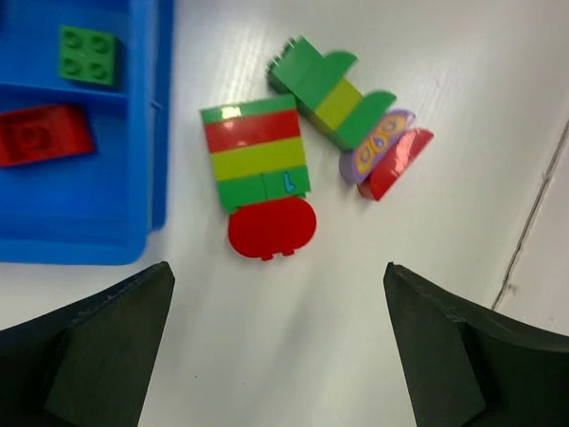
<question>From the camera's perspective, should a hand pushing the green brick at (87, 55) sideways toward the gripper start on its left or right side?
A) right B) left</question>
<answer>B) left</answer>
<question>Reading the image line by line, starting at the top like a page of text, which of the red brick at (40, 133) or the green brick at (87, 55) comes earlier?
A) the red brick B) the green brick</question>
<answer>B) the green brick</answer>
